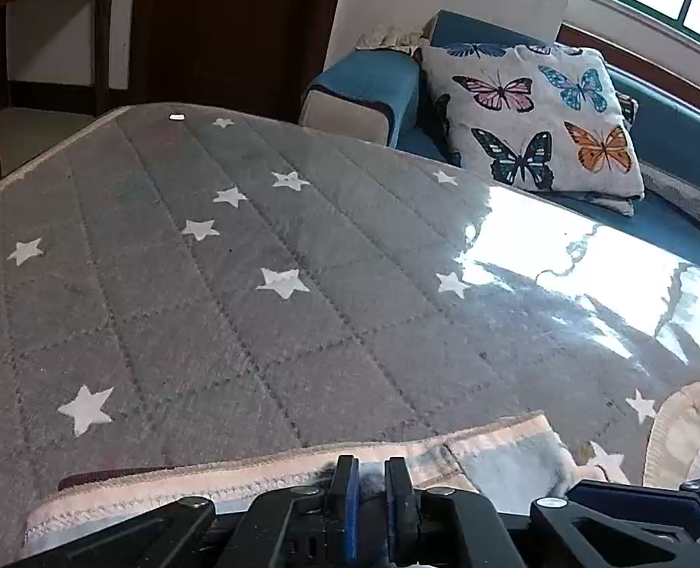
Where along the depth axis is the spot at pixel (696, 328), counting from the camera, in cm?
Depth: 33.5 cm.

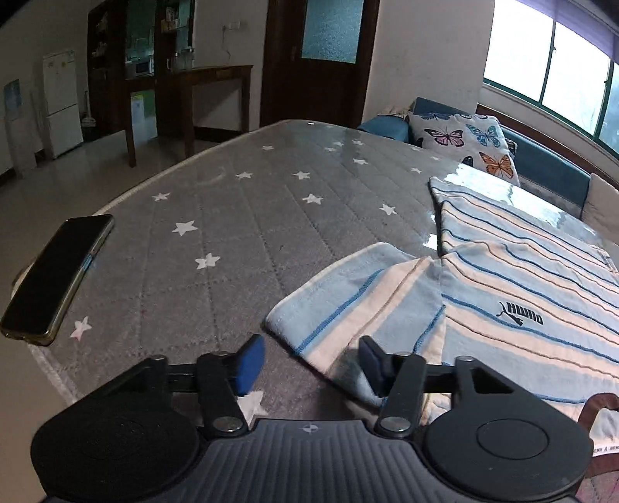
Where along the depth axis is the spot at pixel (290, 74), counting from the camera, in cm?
Depth: 199.6 cm.

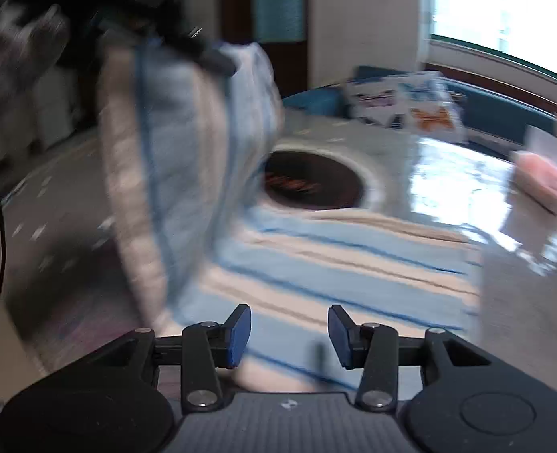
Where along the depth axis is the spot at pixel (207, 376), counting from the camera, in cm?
Depth: 6.3 cm.

